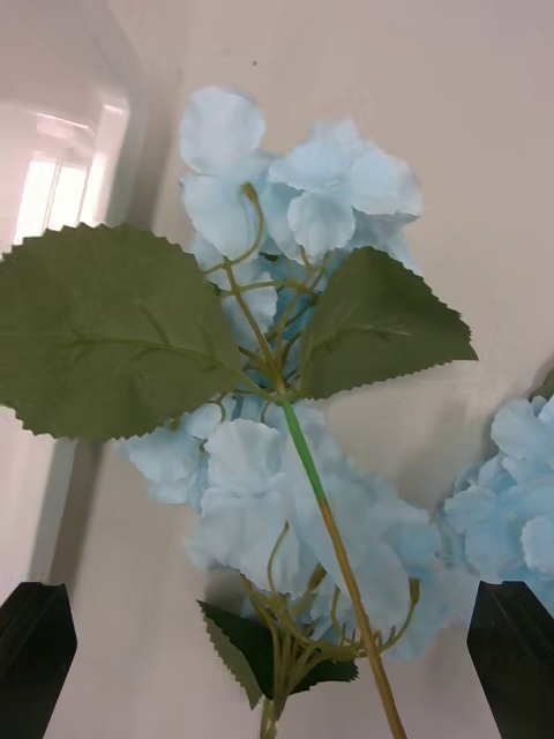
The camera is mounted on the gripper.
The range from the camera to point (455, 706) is two hundred eighty-two millimetres.
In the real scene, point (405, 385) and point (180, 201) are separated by one hundred sixty-seven millimetres, point to point.
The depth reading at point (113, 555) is two hundred forty-seven millimetres.
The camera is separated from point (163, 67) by two hundred forty-six millimetres.
